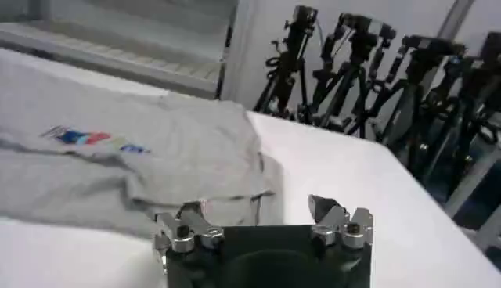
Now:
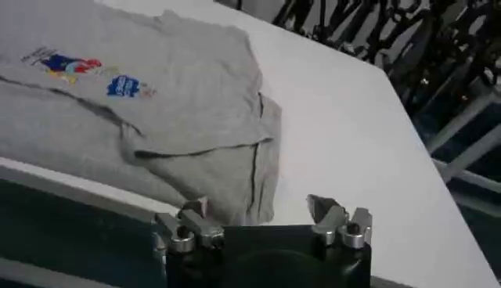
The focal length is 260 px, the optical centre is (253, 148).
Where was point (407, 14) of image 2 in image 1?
[386, 84]
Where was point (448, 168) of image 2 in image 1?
[479, 236]
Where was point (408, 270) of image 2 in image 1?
out of view
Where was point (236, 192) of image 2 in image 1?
out of view
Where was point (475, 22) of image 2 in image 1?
[454, 85]
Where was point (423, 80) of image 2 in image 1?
[421, 145]
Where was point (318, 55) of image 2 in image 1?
[310, 139]
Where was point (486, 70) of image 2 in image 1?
[483, 129]
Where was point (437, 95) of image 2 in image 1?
[439, 158]
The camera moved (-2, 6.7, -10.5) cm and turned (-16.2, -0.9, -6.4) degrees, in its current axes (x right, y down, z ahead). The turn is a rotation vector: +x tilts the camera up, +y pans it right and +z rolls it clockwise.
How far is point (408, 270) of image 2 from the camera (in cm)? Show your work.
Same point in image 1: out of view, so can't triangulate
Estimated depth ≈ 28.8 cm
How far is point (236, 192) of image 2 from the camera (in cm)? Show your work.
Same point in image 1: out of view, so can't triangulate
Estimated depth ≈ 28.3 cm
